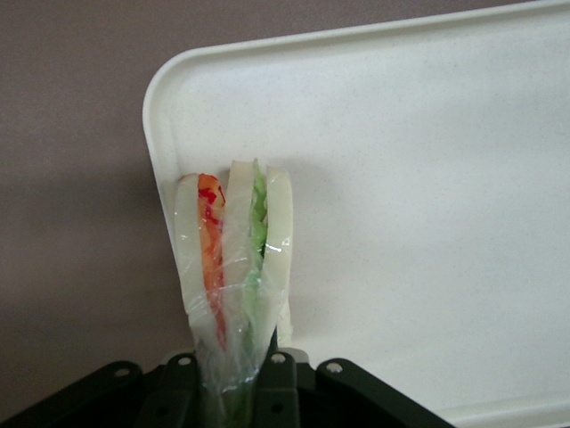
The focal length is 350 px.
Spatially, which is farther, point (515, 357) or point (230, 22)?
point (515, 357)

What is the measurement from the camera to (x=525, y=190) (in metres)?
0.207

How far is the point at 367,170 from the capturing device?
0.653 ft

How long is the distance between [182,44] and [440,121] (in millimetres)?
147

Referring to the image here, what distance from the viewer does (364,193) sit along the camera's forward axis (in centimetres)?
20.2

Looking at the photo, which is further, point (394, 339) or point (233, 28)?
point (394, 339)

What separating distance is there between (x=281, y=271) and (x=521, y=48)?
0.596ft

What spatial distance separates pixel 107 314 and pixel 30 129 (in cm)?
11.4

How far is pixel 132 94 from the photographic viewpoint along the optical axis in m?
0.185

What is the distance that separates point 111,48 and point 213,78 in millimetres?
54

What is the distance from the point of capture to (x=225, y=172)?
194 mm

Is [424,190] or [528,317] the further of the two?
[528,317]

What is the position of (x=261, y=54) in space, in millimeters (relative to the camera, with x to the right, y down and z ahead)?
(-14, -87, 182)

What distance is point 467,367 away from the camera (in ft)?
0.768

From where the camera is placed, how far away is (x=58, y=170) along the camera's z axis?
0.192 metres

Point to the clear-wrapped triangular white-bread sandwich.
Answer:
(234, 259)

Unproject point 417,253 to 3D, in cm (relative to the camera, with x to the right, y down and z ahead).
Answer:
(8.0, 2.2, 21.2)

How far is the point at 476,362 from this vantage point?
0.766 feet
